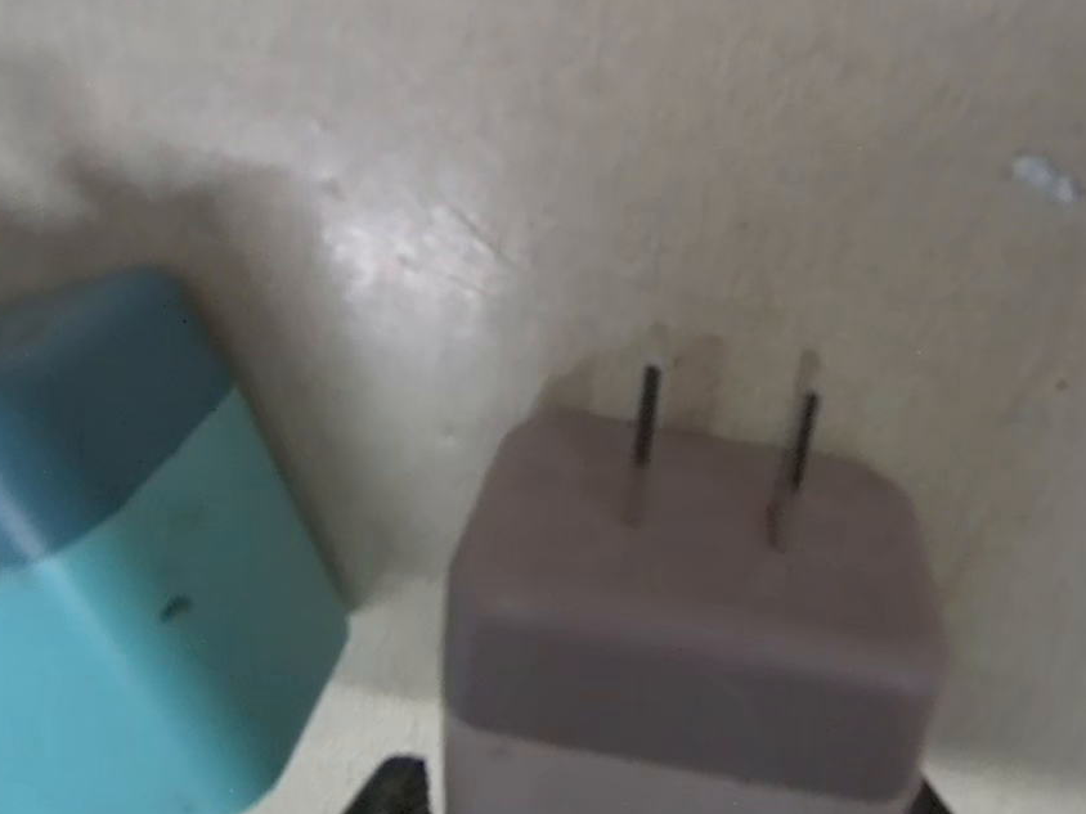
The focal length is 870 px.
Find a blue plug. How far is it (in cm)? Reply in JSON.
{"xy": [16, 581], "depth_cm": 7.0}
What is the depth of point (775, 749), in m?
0.069
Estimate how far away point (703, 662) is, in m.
0.067
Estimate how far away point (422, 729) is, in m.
0.111
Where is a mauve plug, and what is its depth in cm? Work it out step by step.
Pixel: (698, 674)
Endpoints: (443, 636), (923, 750)
Size in the image = sqrt((923 - 443)^2 + (750 - 636)^2) = 493 px
True size: about 3.9 cm
Depth = focal length * true size / size in the image = 870 * 3.9 / 493 = 6.9 cm
